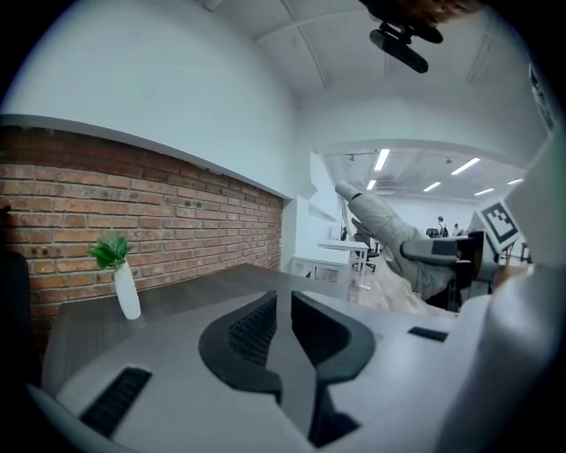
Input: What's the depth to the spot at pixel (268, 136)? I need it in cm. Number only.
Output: 111.5
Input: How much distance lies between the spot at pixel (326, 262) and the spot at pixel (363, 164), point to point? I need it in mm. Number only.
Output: 4197
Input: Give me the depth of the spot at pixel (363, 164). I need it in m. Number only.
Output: 3.845
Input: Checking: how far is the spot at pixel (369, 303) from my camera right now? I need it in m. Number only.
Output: 1.666
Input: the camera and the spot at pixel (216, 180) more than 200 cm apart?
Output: No
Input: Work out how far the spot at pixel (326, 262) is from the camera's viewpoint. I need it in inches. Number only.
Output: 50.9
